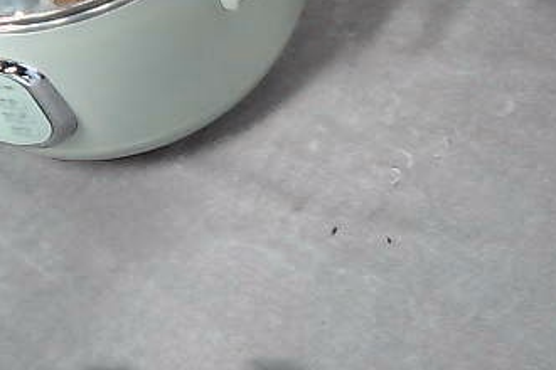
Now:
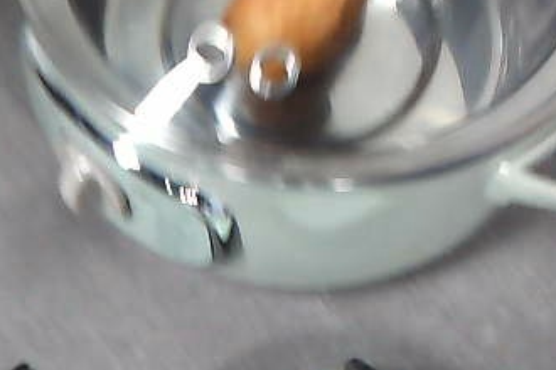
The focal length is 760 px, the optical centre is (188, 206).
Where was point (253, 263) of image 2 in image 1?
[88, 122]
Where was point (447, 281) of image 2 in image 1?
[273, 120]
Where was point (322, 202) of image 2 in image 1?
[87, 27]
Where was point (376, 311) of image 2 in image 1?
[222, 158]
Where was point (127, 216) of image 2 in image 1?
out of view
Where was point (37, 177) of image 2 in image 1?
out of view
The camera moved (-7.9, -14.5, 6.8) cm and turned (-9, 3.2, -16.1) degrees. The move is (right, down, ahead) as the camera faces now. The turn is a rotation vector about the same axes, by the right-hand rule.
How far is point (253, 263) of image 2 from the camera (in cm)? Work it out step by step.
In image 1: (88, 122)
Lens distortion: small
Corrected for the turn = (88, 122) rotated by (9, -3.2, 16.1) degrees = (86, -34)
Parallax in y = -34 - 263 = -297 px
Pixels from centre = -34 - 206 = -240 px
Depth = (focal length * move down - pixels from centre * move ahead) / parallax = (760 * (-14.5) - (-240) * 6.8) / (-297) = (-11020 - (-1632)) / (-297) = -9388 / (-297) = 31.6 cm
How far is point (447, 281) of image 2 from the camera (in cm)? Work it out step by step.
In image 1: (273, 120)
Lens distortion: small
Corrected for the turn = (273, 120) rotated by (9, -3.2, 16.1) degrees = (270, 20)
Parallax in y = 20 - 281 = -261 px
Pixels from centre = 20 - 206 = -186 px
Depth = (focal length * move down - pixels from centre * move ahead) / parallax = (760 * (-14.5) - (-186) * 6.8) / (-261) = (-11020 - (-1264.8)) / (-261) = -9755.2 / (-261) = 37.4 cm
